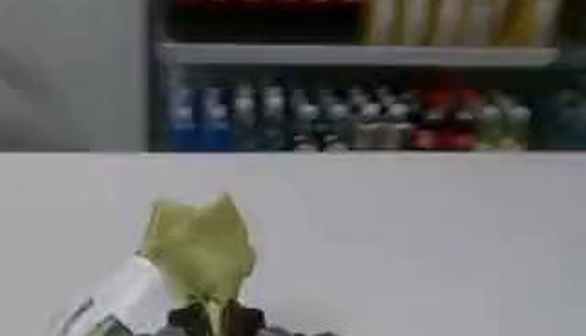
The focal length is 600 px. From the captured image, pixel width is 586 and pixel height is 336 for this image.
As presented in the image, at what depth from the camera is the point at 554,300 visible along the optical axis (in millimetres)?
475

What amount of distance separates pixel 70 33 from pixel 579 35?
4.461ft

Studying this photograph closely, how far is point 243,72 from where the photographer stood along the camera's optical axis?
5.129ft

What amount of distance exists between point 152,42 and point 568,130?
100.4 cm

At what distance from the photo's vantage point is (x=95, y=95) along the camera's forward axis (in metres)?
1.887

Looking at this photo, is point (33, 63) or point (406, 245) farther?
point (33, 63)

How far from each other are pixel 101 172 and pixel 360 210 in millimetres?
259

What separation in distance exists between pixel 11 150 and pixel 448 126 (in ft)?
4.538

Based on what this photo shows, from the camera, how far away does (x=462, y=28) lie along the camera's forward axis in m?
1.419

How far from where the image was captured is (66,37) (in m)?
1.794

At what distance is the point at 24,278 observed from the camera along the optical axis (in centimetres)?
43.2

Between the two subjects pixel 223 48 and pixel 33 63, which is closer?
pixel 223 48

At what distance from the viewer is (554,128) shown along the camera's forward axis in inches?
62.52

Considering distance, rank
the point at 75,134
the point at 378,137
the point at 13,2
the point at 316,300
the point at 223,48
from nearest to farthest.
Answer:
the point at 316,300 → the point at 223,48 → the point at 378,137 → the point at 13,2 → the point at 75,134

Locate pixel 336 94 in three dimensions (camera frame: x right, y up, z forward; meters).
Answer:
(0.102, 0.185, 1.561)

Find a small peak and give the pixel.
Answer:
(205,251)

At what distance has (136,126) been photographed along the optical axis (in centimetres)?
194.7

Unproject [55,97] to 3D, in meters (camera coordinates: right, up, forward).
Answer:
(-0.775, 0.232, 1.875)
